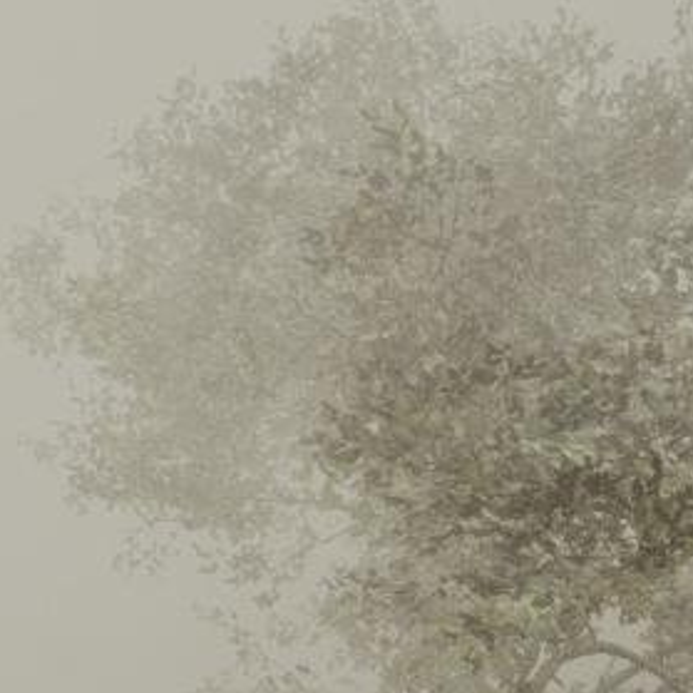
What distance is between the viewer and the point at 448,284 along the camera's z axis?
1064 centimetres

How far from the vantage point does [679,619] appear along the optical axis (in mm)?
12363

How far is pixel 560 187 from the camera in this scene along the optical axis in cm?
1011

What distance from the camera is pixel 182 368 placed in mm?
13627

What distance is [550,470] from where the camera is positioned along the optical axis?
8.00m

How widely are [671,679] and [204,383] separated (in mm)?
6821

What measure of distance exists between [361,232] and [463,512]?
293cm

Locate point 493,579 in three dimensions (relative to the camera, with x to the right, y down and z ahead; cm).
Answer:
(137, 222, 731)

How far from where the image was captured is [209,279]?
1229 centimetres

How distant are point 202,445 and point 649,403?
7.08 metres

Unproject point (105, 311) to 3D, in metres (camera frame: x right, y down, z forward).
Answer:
(-3.05, -0.39, 10.01)

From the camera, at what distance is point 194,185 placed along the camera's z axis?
39.3 ft

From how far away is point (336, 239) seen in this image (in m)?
8.05

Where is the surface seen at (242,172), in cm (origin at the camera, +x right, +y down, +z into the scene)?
(-146, -231, 1127)

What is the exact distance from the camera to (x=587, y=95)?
1311 centimetres

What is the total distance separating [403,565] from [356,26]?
760cm
